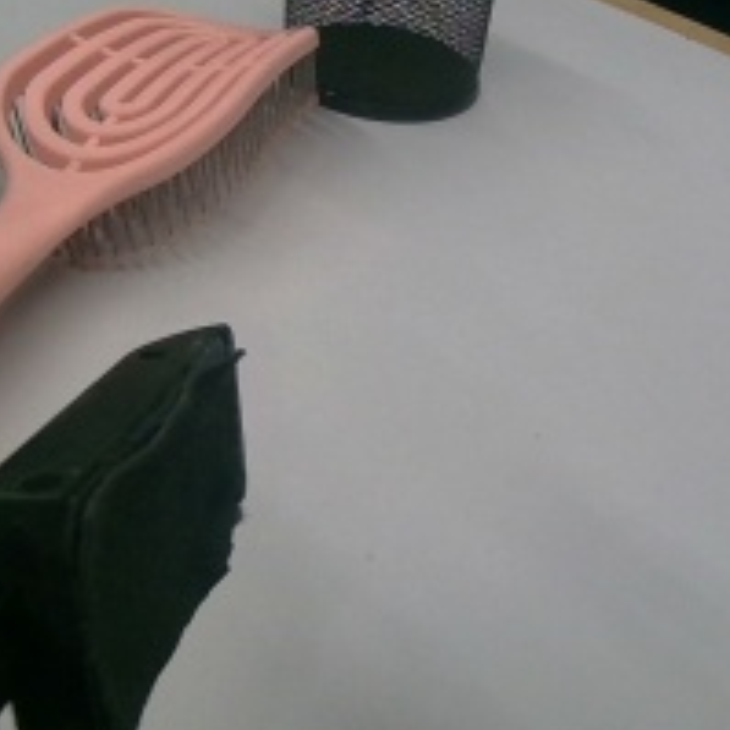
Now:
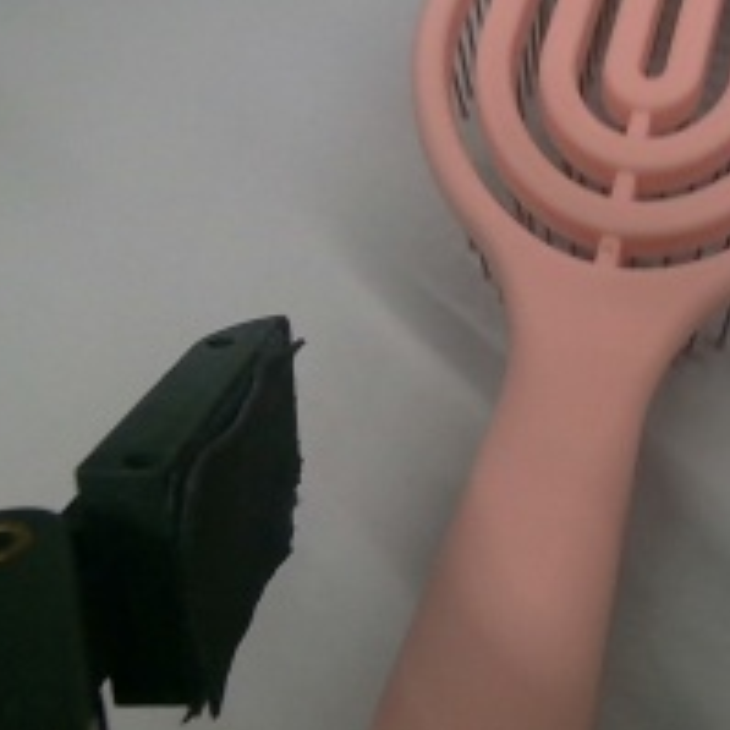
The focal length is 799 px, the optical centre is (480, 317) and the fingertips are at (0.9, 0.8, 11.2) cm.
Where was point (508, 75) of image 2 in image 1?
[44, 95]
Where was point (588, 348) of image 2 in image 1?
[39, 196]
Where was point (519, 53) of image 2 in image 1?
[54, 88]
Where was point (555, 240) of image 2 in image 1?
[46, 162]
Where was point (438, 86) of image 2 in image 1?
[0, 93]
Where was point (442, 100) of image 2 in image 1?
[0, 100]
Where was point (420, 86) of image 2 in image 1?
out of view
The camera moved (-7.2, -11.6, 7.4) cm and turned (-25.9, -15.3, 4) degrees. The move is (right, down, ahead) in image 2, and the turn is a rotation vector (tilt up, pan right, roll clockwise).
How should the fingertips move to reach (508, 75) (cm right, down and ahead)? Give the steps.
Match in image 1: (44, 95)
Lens distortion: small
Corrected for the turn = (44, 95) rotated by (25.9, 15.3, -4) degrees = (194, -295)
Shift in y = -295 − 75 = -370 px
Pixels from centre = -295 − 317 = -612 px
Depth = (focal length × move down − pixels from centre × move ahead) / shift = (799 × (-11.6) − (-612) × 7.4) / (-370) = (-9268.4 − (-4528.8)) / (-370) = -4739.6 / (-370) = 12.8 cm
Right of the camera = (x − centre x) × depth / focal length = (508 − 480) × 12.8 / 799 = 0.4 cm
Down from the camera = (y − centre y) × depth / focal length = (75 − 317) × 12.8 / 799 = -3.9 cm
From the fingertips = (right, down, depth) − fingertips = (0.4, -3.9, 12.8) − (0.9, 0.8, 11.2) = (-0.5, -4.7, 1.6) cm
Between the fingers? no
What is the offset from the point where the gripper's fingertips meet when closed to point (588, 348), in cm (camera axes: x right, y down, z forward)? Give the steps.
Match in image 1: (39, 196)
Lens distortion: small
Corrected for the turn = (39, 196) rotated by (25.9, 15.3, -4) degrees = (218, -164)
Shift in y = -164 − 348 = -512 px
Pixels from centre = -164 − 317 = -481 px
Depth = (focal length × move down − pixels from centre × move ahead) / shift = (799 × (-11.6) − (-481) × 7.4) / (-512) = (-9268.4 − (-3559.4)) / (-512) = -5709 / (-512) = 11.2 cm
Right of the camera = (x − centre x) × depth / focal length = (588 − 480) × 11.2 / 799 = 1.5 cm
Down from the camera = (y − centre y) × depth / focal length = (348 − 317) × 11.2 / 799 = 0.4 cm
From the fingertips = (right, down, depth) − fingertips = (1.5, 0.4, 11.2) − (0.9, 0.8, 11.2) = (0.6, -0.4, 0.0) cm
Between the fingers? yes
